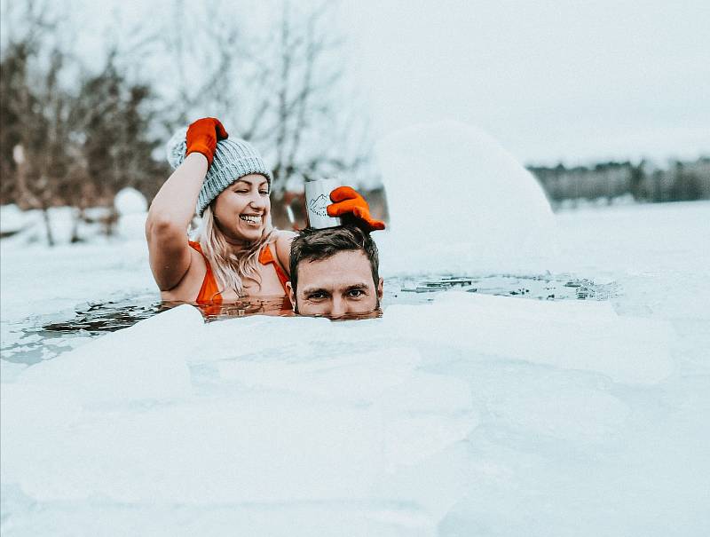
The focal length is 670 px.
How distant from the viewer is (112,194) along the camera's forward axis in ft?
42.8

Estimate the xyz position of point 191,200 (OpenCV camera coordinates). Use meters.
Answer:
(-0.62, -0.26, 2.55)

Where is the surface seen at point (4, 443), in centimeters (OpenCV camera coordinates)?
(-57, 28, 108)

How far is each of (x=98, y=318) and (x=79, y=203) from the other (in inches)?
352

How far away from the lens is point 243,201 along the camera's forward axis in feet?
9.58

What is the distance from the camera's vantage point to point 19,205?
473 inches

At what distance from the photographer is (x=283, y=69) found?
11.6m

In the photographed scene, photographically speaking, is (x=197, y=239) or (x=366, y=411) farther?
(x=197, y=239)

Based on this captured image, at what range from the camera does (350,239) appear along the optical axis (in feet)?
7.39

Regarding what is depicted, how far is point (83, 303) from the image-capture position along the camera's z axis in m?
3.18

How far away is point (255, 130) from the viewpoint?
11.6 m

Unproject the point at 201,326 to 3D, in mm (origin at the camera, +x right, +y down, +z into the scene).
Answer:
(-378, 142, 1650)

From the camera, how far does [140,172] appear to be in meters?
15.0

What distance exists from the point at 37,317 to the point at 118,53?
42.0 feet

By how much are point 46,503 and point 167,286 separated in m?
1.85

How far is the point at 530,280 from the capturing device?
346cm

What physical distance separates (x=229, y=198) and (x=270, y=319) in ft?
3.96

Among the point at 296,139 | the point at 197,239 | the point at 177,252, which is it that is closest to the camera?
the point at 177,252

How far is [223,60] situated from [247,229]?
9.53m

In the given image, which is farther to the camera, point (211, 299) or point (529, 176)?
point (529, 176)

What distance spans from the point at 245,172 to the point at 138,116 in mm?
13093

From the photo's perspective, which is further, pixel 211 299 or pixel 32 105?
pixel 32 105

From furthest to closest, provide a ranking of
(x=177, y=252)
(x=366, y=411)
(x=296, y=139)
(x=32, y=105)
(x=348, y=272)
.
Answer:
1. (x=32, y=105)
2. (x=296, y=139)
3. (x=177, y=252)
4. (x=348, y=272)
5. (x=366, y=411)
